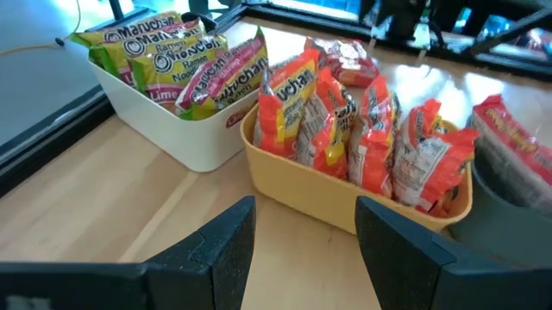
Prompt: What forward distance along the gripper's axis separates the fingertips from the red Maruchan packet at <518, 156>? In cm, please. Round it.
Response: Roughly 12 centimetres.

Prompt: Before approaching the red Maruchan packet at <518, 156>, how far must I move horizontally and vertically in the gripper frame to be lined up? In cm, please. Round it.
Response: 19 centimetres right and 2 centimetres down.

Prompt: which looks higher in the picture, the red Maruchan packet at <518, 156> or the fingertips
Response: The red Maruchan packet at <518, 156>.

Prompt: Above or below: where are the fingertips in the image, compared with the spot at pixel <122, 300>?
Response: Above.

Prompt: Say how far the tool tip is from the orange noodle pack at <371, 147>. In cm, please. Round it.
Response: Roughly 12 centimetres.

